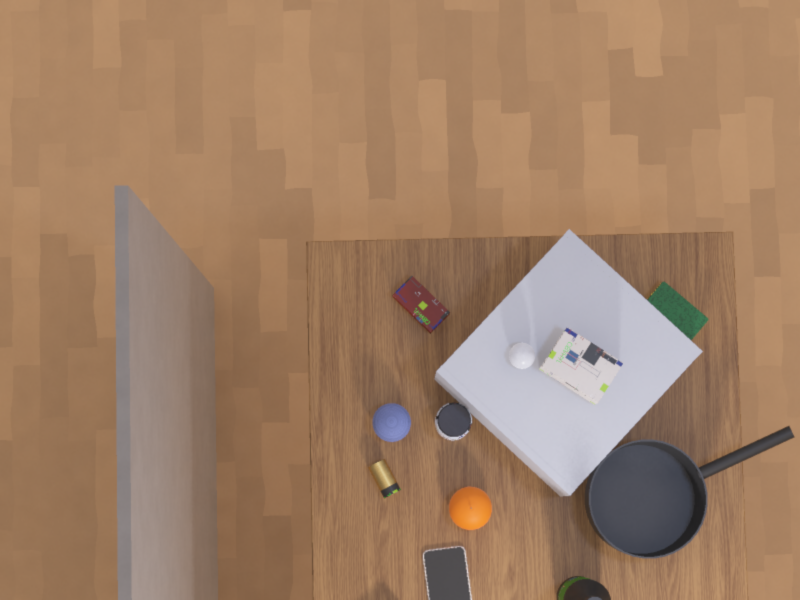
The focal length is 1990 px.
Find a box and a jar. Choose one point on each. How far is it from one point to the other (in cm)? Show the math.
Box: pixel (421, 304), depth: about 345.9 cm
Jar: pixel (453, 421), depth: about 337.4 cm
Difference in the image plane: about 20.6 cm
Depth difference = 345.9 - 337.4 = 8.5 cm
Straight-line distance = sqrt(difference in the image plane^2 + depth difference^2) = sqrt(20.6^2 + 8.5^2) = 22.3 cm
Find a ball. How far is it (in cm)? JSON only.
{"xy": [522, 355], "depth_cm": 324.0}
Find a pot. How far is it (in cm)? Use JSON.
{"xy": [657, 494], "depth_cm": 345.2}
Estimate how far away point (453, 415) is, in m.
3.375
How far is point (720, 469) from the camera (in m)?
3.343
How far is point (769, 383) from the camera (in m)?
4.253
